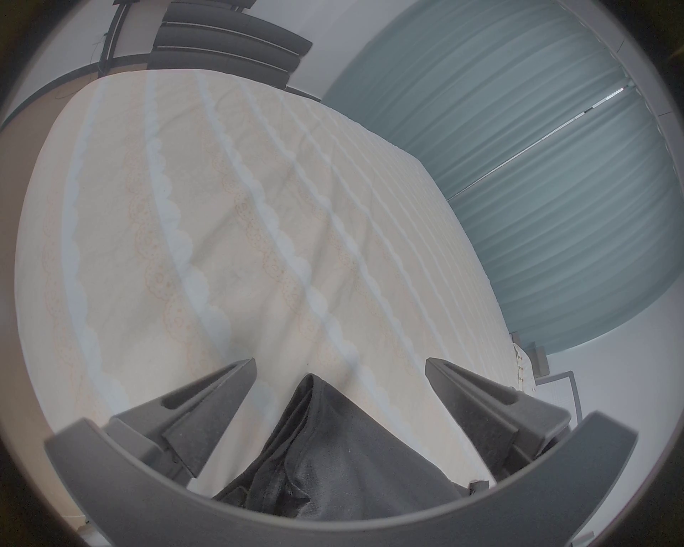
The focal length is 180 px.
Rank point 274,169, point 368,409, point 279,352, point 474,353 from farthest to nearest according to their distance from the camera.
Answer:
point 474,353
point 274,169
point 368,409
point 279,352

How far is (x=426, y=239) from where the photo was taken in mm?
394

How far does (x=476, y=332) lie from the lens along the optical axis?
1.341 feet

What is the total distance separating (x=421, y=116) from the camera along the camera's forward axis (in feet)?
3.65

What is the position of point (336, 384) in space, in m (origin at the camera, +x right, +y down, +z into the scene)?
(-0.004, 0.089, 0.136)

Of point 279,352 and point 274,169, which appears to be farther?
point 274,169

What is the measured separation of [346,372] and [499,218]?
5.126 feet

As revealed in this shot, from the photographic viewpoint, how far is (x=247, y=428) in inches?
3.39

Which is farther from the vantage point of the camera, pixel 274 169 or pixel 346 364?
pixel 274 169

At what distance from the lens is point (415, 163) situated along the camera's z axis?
84.8cm

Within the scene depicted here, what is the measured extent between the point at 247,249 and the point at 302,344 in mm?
84

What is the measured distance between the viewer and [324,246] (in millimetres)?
185

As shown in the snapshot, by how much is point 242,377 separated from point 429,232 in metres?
0.47

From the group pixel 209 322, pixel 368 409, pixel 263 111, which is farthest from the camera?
pixel 263 111

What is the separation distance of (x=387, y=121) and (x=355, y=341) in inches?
71.32

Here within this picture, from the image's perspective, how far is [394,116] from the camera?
123.1cm

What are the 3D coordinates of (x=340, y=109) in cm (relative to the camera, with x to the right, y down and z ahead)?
(-1.3, -164.6, 147.0)

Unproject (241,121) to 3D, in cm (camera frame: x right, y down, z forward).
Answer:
(-13.1, -19.9, 18.1)

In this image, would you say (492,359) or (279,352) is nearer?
(279,352)

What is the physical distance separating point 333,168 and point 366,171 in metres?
0.11

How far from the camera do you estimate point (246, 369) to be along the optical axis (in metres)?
0.08

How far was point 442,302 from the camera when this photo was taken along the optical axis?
1.063 feet

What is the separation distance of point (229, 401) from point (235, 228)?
0.12 metres
